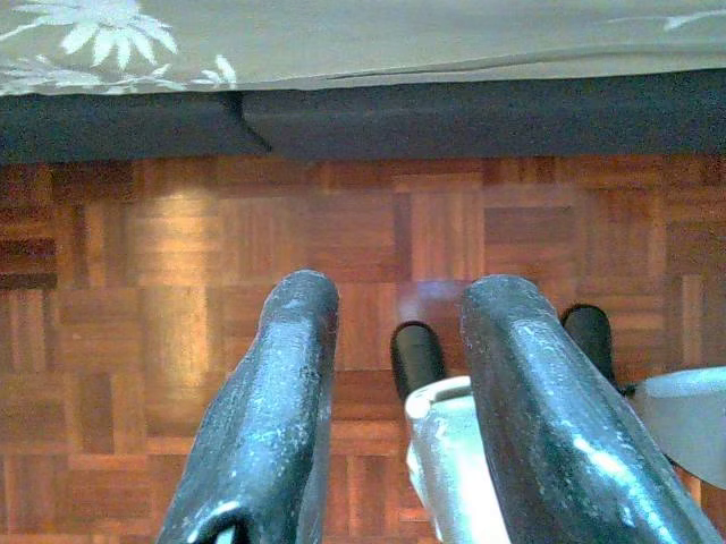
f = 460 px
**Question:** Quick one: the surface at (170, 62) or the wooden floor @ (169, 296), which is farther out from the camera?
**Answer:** wooden floor @ (169, 296)

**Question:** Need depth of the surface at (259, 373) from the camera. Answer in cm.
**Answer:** 6

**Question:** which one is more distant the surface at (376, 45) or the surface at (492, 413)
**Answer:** surface at (376, 45)

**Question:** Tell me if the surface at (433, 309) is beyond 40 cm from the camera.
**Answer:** yes

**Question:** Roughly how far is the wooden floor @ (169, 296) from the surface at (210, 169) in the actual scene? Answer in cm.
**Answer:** 20

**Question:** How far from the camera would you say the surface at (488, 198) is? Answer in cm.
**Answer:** 66

